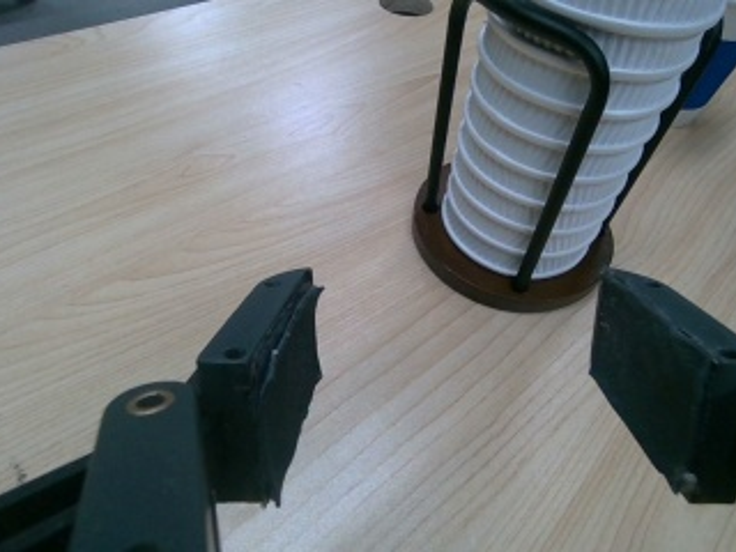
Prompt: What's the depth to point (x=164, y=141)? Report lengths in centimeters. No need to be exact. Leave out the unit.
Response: 30

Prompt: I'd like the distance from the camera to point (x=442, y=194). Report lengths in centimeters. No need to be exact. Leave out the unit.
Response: 26

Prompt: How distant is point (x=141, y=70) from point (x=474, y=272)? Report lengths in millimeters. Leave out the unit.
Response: 271

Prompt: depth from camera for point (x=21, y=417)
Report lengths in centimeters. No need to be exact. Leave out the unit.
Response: 20

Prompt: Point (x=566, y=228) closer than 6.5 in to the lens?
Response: No

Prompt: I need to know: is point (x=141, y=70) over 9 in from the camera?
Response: Yes

